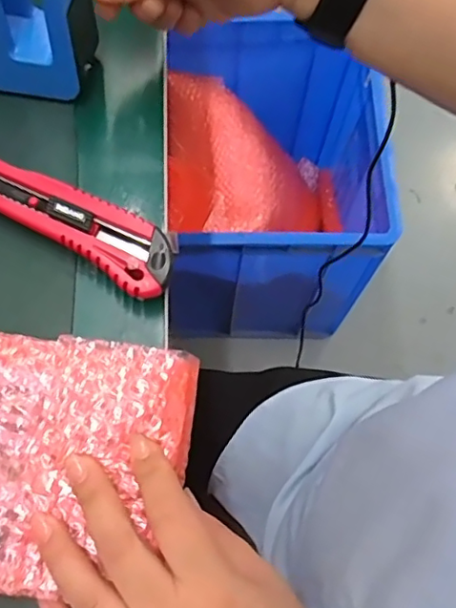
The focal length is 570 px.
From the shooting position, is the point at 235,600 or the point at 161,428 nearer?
the point at 235,600

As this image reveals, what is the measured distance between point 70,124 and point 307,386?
0.31 m

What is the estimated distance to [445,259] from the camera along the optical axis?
1.19 meters

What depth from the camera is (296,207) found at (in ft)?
3.48

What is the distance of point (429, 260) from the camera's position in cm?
118.5

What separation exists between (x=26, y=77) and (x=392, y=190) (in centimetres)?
54.4

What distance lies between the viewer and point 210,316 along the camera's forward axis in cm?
102.1

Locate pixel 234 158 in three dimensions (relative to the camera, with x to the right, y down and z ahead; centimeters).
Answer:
(0.8, -24.5, 99.2)

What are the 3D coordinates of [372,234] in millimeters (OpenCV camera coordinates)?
(190, -91, 790)

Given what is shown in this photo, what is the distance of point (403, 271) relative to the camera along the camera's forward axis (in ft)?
3.83

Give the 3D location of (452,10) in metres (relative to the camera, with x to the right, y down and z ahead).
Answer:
(0.112, -0.147, 0.310)

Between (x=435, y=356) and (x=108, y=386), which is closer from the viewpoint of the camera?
(x=108, y=386)

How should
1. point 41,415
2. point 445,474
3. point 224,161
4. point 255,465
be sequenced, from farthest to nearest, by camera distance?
point 224,161 > point 255,465 > point 41,415 > point 445,474

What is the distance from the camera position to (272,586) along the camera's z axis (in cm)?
24.9

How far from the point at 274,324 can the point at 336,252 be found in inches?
11.97

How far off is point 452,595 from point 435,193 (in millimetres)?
1135

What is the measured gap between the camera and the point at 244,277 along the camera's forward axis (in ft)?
2.96

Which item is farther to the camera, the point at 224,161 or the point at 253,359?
the point at 253,359

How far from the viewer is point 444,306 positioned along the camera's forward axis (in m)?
1.16

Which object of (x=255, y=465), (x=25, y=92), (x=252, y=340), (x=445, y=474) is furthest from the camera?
(x=252, y=340)

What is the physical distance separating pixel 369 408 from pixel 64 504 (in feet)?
0.98

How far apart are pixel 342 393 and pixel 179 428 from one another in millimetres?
277

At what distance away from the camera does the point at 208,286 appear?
0.92 meters
